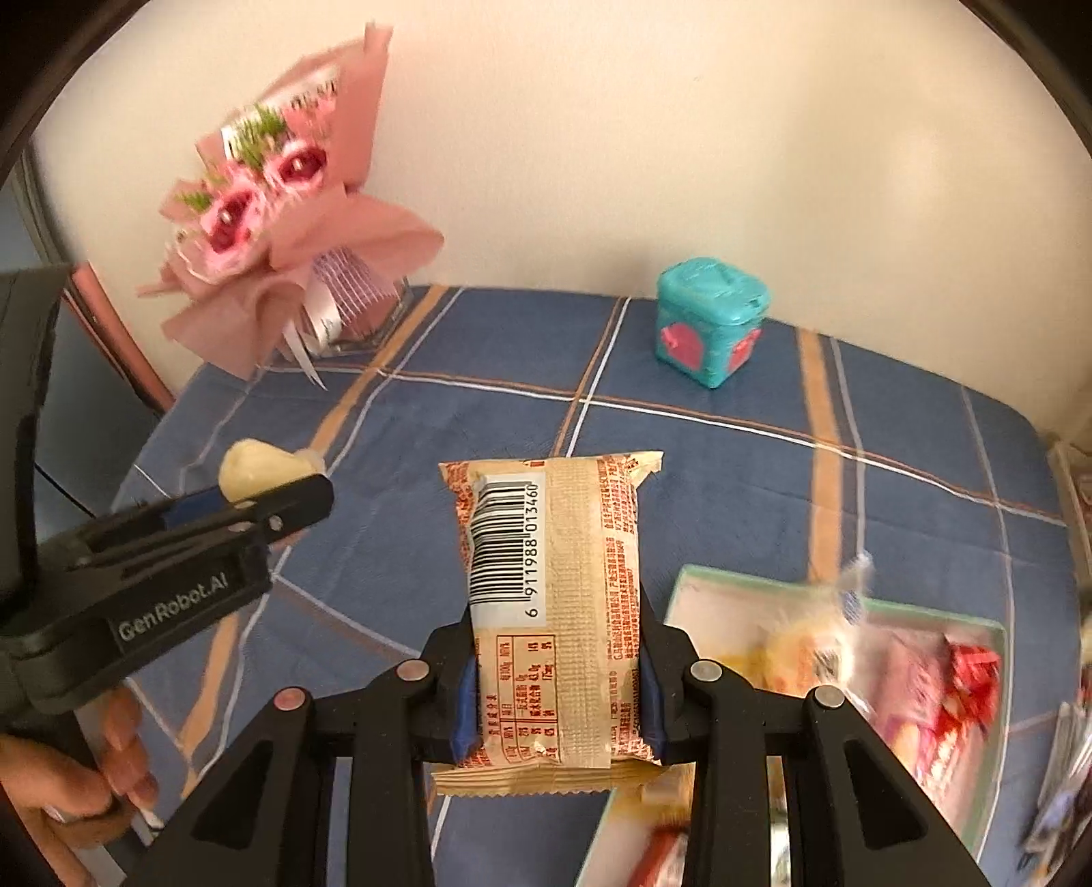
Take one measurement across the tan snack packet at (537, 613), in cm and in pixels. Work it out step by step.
Real size ≈ 3.7 cm
Edge pixels: (473, 615), (638, 612)
Size in pixels = √((638 - 473)² + (615 - 612)²) = 165 px
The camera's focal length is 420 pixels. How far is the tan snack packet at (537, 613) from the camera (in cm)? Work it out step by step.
Depth = focal length · real size / size in pixels = 420 · 3.7 / 165 = 9.4 cm
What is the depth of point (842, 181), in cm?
23.5
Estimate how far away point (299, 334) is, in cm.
31.6
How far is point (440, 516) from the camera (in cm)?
30.0
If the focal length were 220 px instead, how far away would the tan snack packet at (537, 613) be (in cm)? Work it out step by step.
Depth = focal length · real size / size in pixels = 220 · 3.7 / 165 = 4.9 cm
